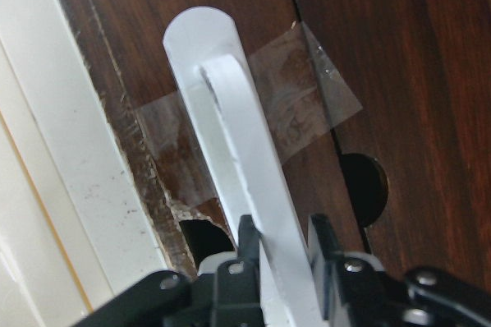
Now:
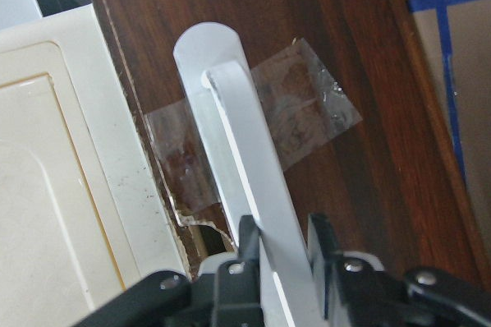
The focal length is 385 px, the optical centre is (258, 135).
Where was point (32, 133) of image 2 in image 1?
out of view
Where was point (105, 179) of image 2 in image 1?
[65, 189]
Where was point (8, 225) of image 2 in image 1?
out of view
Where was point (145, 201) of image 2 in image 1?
[125, 218]
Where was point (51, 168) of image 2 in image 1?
out of view
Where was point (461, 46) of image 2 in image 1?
out of view
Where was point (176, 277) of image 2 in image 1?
on the gripper
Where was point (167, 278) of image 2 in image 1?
on the gripper
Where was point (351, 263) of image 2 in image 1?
on the gripper
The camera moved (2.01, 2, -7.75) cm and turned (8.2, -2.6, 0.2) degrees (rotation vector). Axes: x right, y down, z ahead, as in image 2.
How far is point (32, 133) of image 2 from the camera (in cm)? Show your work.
Same point in image 1: out of view, so can't triangulate
Estimated depth ≈ 23.7 cm
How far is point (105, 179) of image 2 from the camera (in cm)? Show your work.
Same point in image 1: (65, 189)
Lens distortion: small
Without the rotation = (65, 189) rotated by (-8.2, 2.6, -0.2) degrees = (81, 246)
Shift in y = 246 − 179 = 67 px
Pixels from centre = 246 − 135 = 111 px
Depth = (focal length × move down − pixels from centre × move ahead) ÷ shift = (385 × 2 − 111 × (-7.75)) ÷ 67 = (770 − (-860.25)) ÷ 67 = 1630.25 ÷ 67 = 24.3 cm
